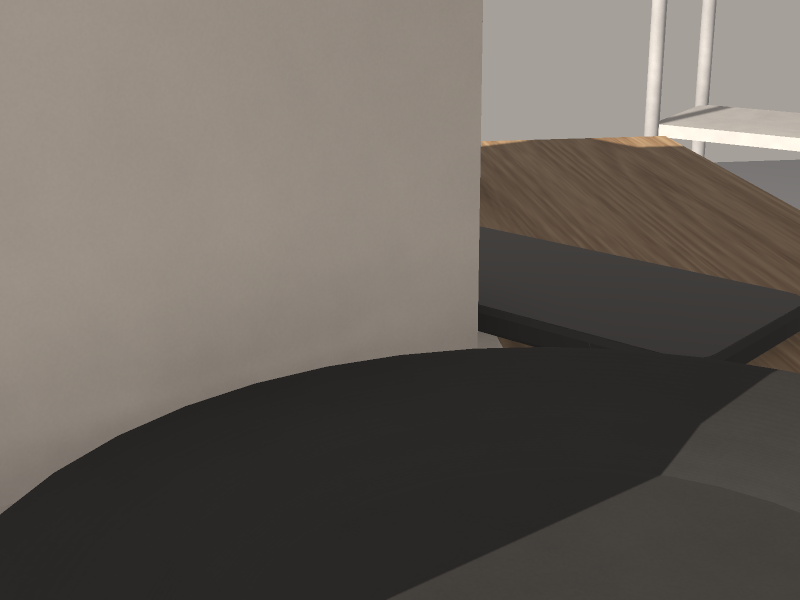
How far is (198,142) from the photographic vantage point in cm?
25.8

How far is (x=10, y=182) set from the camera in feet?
0.766

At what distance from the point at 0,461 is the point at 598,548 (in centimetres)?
12.5

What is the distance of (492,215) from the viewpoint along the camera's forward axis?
486 mm

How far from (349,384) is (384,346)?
0.031 meters

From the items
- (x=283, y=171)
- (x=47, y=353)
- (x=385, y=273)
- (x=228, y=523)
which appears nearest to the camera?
(x=228, y=523)

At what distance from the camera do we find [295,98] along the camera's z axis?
27.1cm

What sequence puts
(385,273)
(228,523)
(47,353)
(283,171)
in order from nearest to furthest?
(228,523) < (47,353) < (283,171) < (385,273)

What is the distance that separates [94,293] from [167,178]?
29 mm

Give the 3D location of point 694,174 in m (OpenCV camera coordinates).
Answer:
(0.139, -0.059, 0.557)

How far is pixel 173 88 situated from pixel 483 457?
10.4 cm

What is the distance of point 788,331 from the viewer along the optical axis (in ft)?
1.111

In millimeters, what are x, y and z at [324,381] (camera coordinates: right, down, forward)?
(-18, 19, 279)

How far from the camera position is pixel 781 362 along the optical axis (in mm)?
329

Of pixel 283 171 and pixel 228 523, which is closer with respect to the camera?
pixel 228 523

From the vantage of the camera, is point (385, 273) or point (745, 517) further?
point (385, 273)

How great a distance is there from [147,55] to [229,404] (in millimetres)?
79

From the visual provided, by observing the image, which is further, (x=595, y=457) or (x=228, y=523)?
(x=595, y=457)

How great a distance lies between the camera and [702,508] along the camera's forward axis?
23.9 cm

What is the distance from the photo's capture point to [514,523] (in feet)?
0.766

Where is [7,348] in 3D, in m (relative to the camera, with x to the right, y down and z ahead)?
(-0.081, 0.010, 0.242)

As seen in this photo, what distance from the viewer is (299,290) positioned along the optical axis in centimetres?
28.6

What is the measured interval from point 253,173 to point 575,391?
0.091 m
